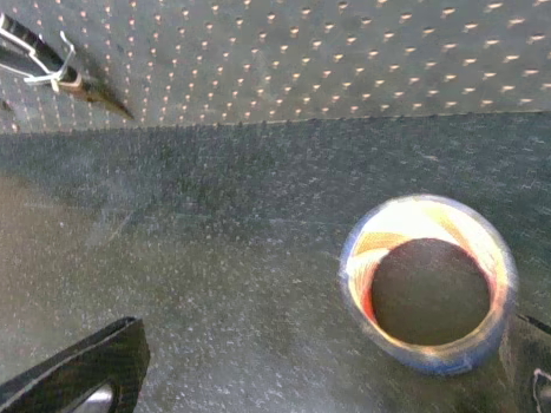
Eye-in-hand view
The lateral and vertical move bringing the gripper in line with the tape roll at [428, 349] is 0.05 meters to the right and 0.08 meters down.
The forward offset of the tape roll at [428, 349] from the gripper's fingertips along the gripper's pointing direction is 0.06 meters.
